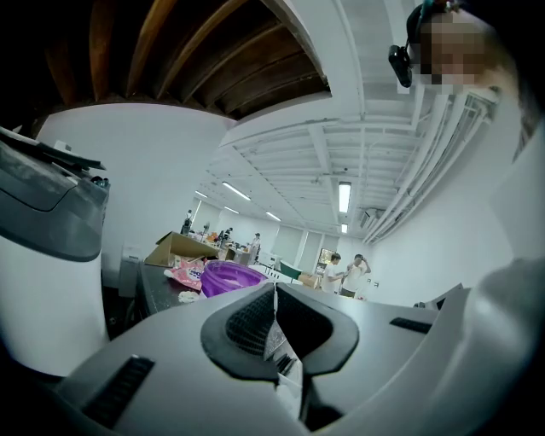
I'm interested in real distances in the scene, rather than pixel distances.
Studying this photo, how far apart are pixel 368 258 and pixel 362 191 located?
9.233ft

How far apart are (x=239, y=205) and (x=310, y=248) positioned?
3049mm

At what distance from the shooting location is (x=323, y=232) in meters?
4.566

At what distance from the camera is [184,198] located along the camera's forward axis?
1.288 m

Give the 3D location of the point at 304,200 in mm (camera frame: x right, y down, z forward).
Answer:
(931, -505, 3725)

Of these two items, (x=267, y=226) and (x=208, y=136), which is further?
(x=267, y=226)

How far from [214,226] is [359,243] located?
205.79 inches

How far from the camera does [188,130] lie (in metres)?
1.084

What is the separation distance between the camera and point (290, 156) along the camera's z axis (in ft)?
7.032

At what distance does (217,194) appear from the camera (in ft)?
13.169

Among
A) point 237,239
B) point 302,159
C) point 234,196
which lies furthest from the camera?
point 237,239

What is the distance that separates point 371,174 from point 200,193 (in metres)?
4.563

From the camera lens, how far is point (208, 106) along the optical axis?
1.103 metres

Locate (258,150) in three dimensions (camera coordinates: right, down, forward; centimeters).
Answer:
(-25.2, -125.3, 222.8)

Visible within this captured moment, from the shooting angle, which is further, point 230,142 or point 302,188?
point 302,188

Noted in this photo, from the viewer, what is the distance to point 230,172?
3313 millimetres

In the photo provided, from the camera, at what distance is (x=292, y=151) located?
78.71 inches

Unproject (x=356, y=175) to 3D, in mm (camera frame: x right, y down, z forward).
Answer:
(1415, -728, 1911)

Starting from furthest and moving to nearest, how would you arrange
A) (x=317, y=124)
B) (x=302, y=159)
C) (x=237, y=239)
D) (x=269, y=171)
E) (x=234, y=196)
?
(x=237, y=239) > (x=234, y=196) > (x=269, y=171) > (x=302, y=159) > (x=317, y=124)

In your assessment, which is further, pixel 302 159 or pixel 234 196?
pixel 234 196

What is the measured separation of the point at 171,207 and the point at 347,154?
7.830 feet

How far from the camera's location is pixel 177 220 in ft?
4.154

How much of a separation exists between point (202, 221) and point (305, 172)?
363.7 cm
